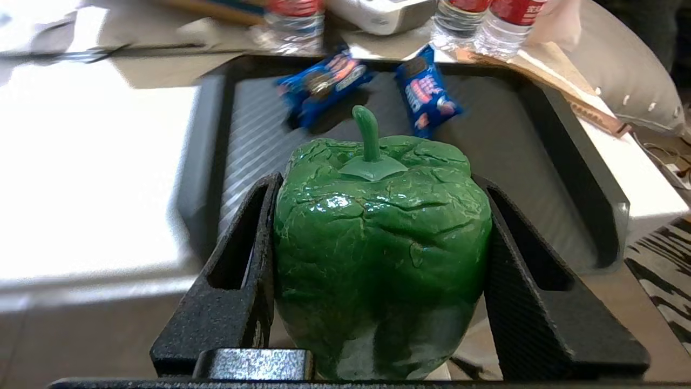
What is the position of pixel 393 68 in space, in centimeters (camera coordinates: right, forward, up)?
(6.3, 46.8, 17.1)

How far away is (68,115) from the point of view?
38.1 cm

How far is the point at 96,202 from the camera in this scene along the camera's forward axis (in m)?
0.322

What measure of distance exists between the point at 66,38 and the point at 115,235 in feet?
1.068

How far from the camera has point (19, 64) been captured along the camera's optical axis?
0.419 meters

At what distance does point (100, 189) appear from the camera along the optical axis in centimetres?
33.0

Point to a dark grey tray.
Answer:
(589, 178)

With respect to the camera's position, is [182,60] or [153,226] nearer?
[153,226]

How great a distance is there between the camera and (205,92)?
1.229 ft

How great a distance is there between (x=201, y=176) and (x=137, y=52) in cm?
26.1

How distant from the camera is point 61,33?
454 millimetres

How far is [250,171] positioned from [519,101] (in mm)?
365

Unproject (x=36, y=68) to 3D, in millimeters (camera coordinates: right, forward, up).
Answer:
(-377, 418, 154)

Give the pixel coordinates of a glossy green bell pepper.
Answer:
(380, 254)

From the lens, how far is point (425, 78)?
1.317ft

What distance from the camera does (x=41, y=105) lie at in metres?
0.386

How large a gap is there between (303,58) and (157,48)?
20.0cm
